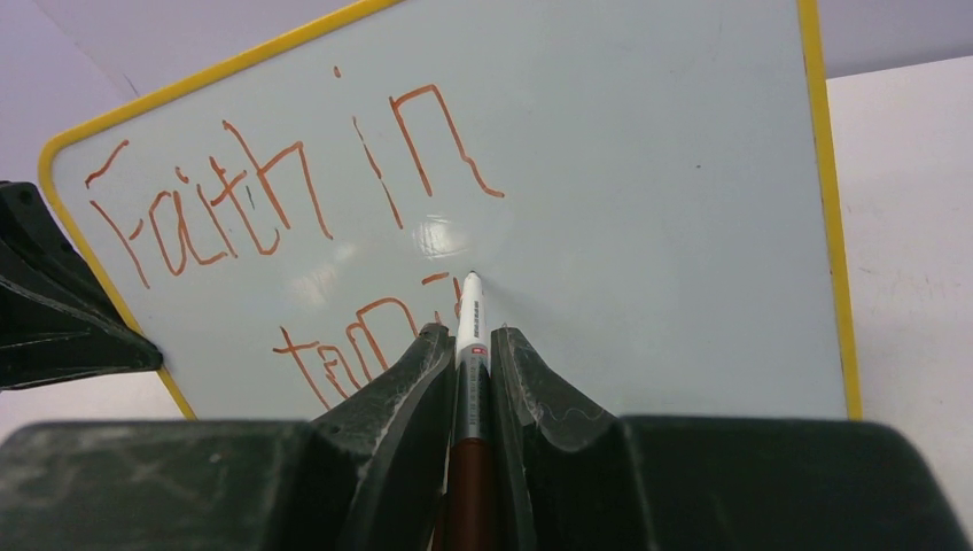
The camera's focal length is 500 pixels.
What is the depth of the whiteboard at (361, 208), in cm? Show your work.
Real size ≈ 36.6 cm
Endpoints: (55, 208), (838, 208)
Size in pixels = 838 - 55 = 783 px
Depth = focal length * real size / size in pixels = 500 * 36.6 / 783 = 23.4 cm
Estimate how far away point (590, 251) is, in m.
0.231
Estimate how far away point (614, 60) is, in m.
0.198
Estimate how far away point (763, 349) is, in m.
0.242
